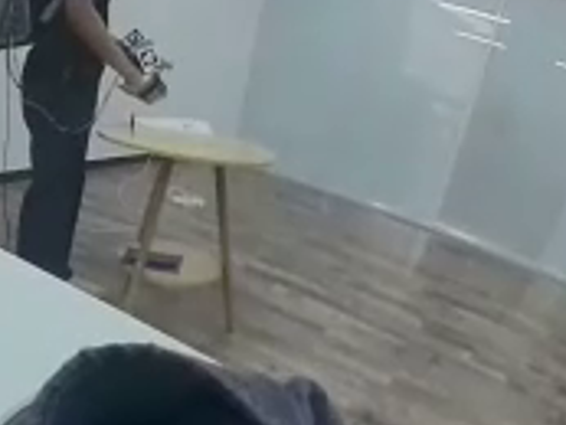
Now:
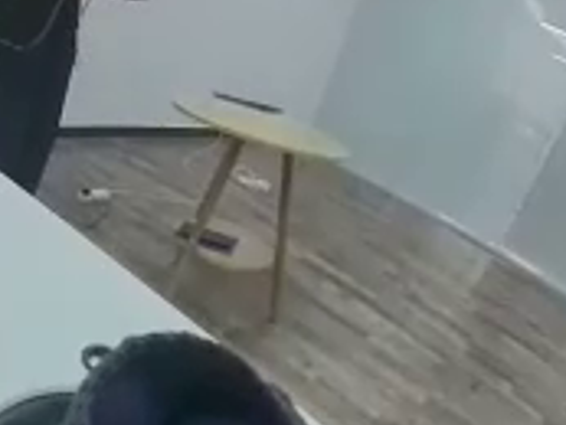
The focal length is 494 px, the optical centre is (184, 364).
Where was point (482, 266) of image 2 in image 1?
[421, 244]
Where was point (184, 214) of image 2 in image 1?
[126, 241]
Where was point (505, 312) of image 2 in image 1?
[451, 284]
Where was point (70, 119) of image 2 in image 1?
[5, 164]
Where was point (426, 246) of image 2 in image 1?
[365, 235]
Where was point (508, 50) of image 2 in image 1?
[413, 34]
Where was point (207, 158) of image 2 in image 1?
[140, 183]
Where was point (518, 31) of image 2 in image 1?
[419, 14]
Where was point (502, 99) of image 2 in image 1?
[414, 82]
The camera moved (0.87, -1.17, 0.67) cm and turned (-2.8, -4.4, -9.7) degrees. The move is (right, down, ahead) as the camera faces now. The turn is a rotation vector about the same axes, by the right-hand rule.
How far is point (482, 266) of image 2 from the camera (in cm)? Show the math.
Match in image 1: (421, 244)
Lens distortion: too large to triangulate
Depth ≈ 320.2 cm
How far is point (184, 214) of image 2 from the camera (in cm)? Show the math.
Match in image 1: (126, 241)
Lens distortion: small
Without the rotation = (126, 241) rotated by (2.8, 4.4, 9.7) degrees = (187, 211)
Disparity in x = 187 - 184 = 3 px, too small to triangulate
Depth ≈ 244.8 cm
